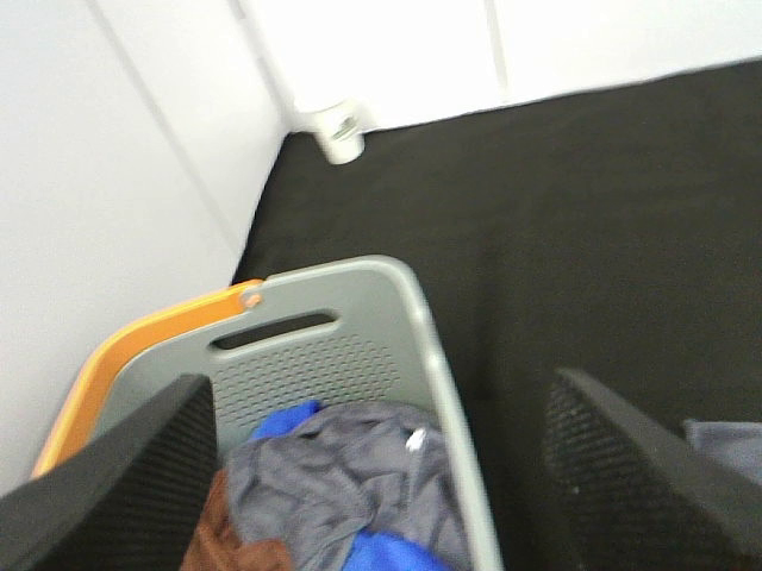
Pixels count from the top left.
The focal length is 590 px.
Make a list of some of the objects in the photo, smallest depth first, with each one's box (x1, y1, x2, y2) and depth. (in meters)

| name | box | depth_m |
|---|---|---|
| gray cloth | [683, 420, 762, 485] | 0.462 |
| gray cloth | [227, 402, 470, 571] | 0.476 |
| gray plastic laundry basket | [93, 256, 502, 571] | 0.497 |
| blue cloth | [249, 400, 320, 440] | 0.540 |
| white cylindrical object | [308, 101, 364, 164] | 0.986 |

